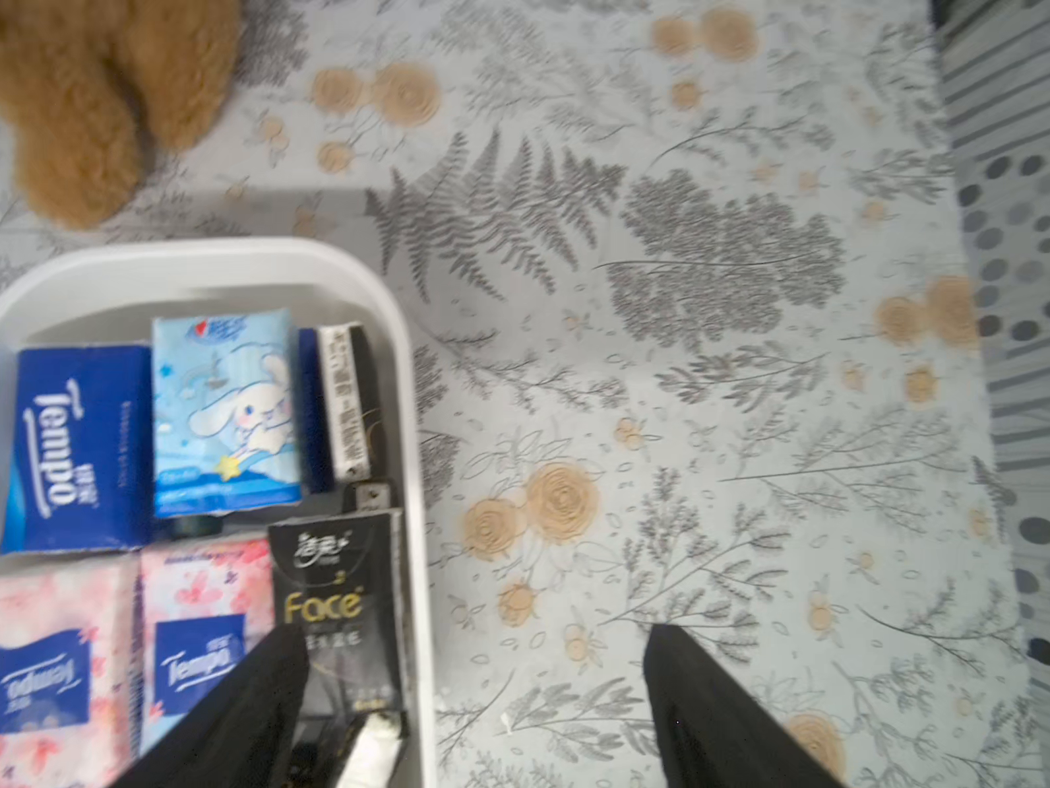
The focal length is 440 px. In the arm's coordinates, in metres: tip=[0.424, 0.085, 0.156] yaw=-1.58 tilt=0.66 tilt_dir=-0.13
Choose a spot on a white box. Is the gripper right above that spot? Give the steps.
White box: pixel (192, 261)
Where the gripper would land: (453, 554)
Gap right in the image ≈ -0.108 m
Gap up in the image ≈ 0.112 m
Image right, in the arm's axes = (cos(yaw), sin(yaw)) = (cos(-1.58), sin(-1.58)) = (-0.009, -1.000)
Image up, in the arm's axes = (-sin(yaw), cos(yaw)) = (1.000, -0.009)
Move = gap right · image right + gap up · image up = -0.108 · (-0.009, -1.000) + 0.112 · (1.000, -0.009) = (0.113, 0.107) m
Goal = tip + move = (0.424, 0.085) + (0.113, 0.107) = (0.537, 0.192) m
Distance to move = √(0.113² + 0.107²) = 0.156 m
Lined up (within 0.02 m)? 0.156 ≥ 0.02, so no
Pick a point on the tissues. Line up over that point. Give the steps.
Tissues: pixel (78, 446)
Where the gripper would land: (453, 554)
Gap right in the image ≈ -0.141 m
Gap up in the image ≈ 0.044 m
Image right, in the arm's axes = (cos(yaw), sin(yaw)) = (cos(-1.58), sin(-1.58)) = (-0.009, -1.000)
Image up, in the arm's axes = (-sin(yaw), cos(yaw)) = (1.000, -0.009)
Move = gap right · image right + gap up · image up = -0.141 · (-0.009, -1.000) + 0.044 · (1.000, -0.009) = (0.045, 0.141) m
Goal = tip + move = (0.424, 0.085) + (0.045, 0.141) = (0.469, 0.226) m
Distance to move = √(0.045² + 0.141²) = 0.148 m
Already lined up (within 0.02 m)? 0.148 ≥ 0.02, so no
